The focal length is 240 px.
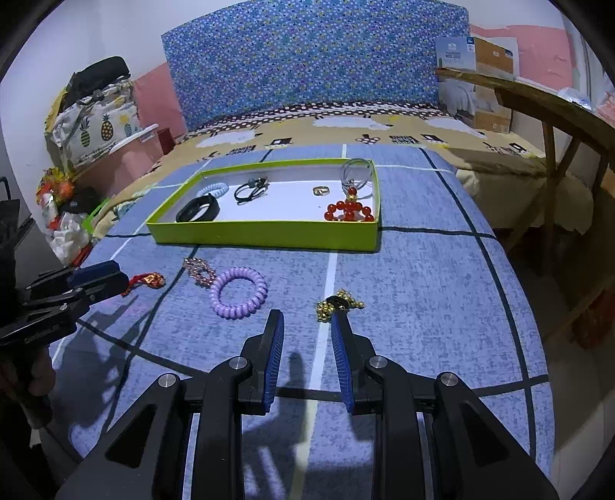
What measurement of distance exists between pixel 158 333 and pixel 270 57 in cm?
150.3

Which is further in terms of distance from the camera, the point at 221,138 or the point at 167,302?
the point at 221,138

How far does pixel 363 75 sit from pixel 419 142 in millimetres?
816

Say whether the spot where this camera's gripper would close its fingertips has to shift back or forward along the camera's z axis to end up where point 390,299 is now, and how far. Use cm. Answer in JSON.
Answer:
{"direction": "forward", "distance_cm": 4.3}

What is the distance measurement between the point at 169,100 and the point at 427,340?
182.5cm

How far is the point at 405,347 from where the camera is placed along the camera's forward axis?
142 mm

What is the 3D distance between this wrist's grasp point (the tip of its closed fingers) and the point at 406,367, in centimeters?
7.2

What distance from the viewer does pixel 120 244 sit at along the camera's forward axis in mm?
290

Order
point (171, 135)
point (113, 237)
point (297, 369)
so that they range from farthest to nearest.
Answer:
point (171, 135) → point (113, 237) → point (297, 369)

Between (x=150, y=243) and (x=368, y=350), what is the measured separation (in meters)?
0.312

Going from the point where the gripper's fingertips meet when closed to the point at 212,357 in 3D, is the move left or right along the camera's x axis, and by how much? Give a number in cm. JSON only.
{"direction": "left", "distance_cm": 6.9}

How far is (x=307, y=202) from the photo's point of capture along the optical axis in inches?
11.30

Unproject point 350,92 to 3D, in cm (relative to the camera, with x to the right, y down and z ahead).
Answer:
(26.6, -98.8, 114.8)

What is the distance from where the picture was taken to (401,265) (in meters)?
0.195

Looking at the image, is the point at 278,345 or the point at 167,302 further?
the point at 167,302

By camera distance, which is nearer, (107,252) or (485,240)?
(485,240)

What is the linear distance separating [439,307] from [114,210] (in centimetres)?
94.5

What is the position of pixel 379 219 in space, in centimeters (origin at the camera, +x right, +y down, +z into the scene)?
(8.0, -4.2, 24.5)

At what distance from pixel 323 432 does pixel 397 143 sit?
752mm

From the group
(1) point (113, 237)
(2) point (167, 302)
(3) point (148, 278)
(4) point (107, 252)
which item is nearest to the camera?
(2) point (167, 302)

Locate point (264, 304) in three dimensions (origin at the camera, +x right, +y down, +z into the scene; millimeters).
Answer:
(-33, 37, 186)

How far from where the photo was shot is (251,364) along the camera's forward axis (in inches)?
3.05

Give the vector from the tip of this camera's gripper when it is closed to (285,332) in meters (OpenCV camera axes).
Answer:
(-0.016, 0.017, 0.035)

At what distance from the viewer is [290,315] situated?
0.175 metres

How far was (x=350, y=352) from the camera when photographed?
0.277 feet

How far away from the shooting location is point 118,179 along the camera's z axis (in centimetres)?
85.6

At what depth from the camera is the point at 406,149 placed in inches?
15.68
